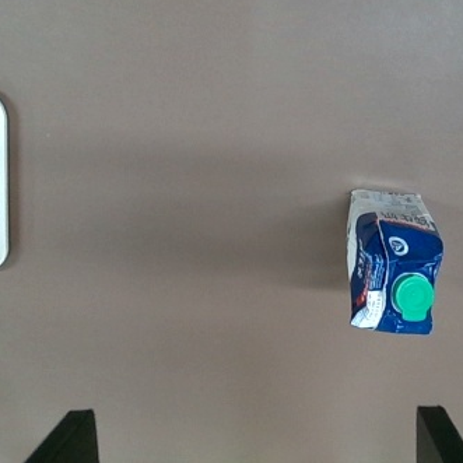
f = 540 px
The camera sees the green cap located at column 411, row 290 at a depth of 0.417 m.
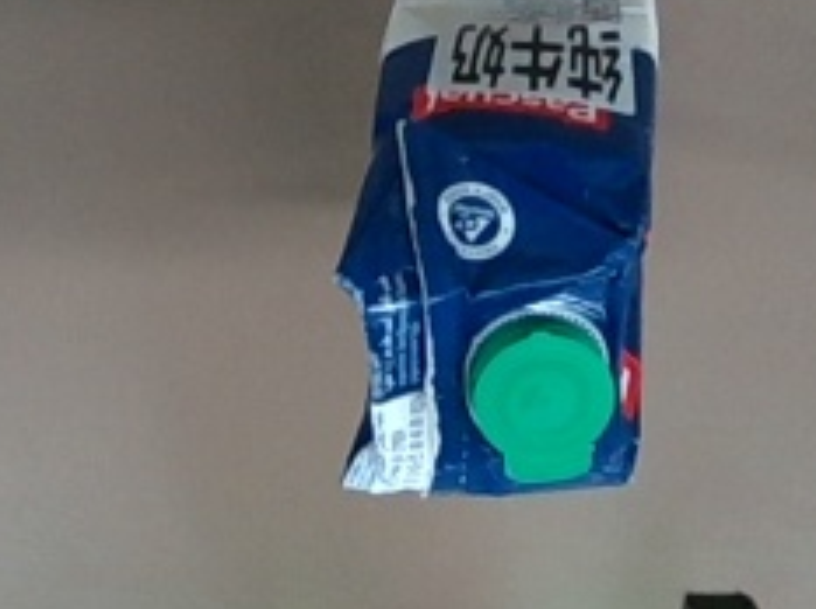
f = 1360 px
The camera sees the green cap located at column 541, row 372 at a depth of 0.290 m.
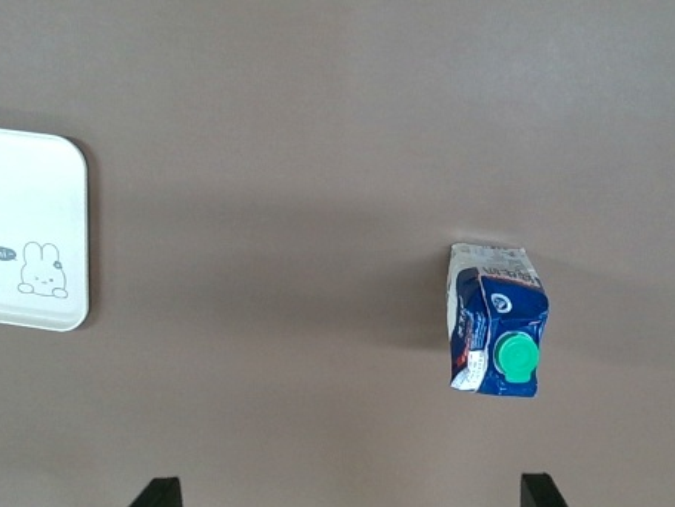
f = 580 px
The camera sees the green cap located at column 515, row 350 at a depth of 0.416 m.
